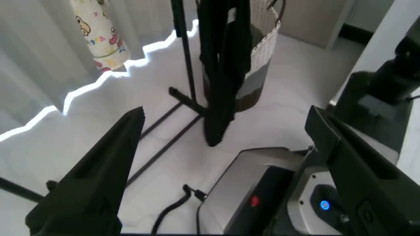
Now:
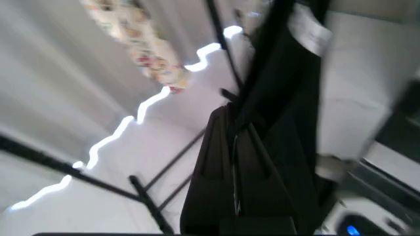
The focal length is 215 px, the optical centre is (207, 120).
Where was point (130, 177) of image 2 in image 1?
[48, 183]
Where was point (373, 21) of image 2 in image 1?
[303, 44]
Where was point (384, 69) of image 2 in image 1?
[313, 82]
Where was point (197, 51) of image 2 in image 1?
[143, 47]
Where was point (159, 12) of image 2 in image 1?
out of view
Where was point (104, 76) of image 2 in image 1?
[23, 53]
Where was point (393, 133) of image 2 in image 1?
[346, 113]
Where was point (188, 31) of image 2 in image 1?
[137, 23]
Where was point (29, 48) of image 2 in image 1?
out of view
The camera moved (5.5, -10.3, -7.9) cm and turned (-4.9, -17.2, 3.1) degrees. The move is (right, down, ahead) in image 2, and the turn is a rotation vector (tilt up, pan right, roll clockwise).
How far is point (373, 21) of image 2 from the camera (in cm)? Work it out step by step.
Same point in image 1: (303, 44)
Lens distortion: small
Corrected for the turn = (303, 44) rotated by (4.9, 17.2, -3.1) degrees = (396, -5)
Parallax in y = -5 − 21 = -26 px
Pixels from centre = -5 − 120 = -125 px
Depth = (focal length × move down − pixels from centre × move ahead) ÷ parallax = (215 × (-10.3) − (-125) × (-7.9)) ÷ (-26) = (-2214.5 − 987.5) ÷ (-26) = -3202 ÷ (-26) = 123.2 cm
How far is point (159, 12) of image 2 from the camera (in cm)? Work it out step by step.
Same point in image 1: out of view, so can't triangulate
Depth ≈ 119.0 cm
